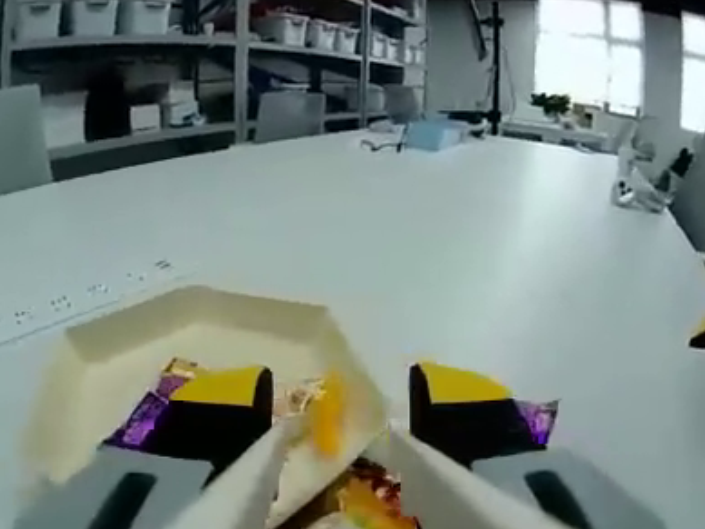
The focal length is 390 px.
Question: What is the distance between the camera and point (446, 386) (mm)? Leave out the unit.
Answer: 88

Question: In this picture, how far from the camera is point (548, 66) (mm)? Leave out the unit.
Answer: 4399

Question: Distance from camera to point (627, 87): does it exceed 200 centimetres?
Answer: Yep

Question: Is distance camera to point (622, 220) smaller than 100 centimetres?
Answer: Yep

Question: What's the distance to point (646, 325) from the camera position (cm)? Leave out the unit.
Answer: 28.7

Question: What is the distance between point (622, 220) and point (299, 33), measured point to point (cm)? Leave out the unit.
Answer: 255.7

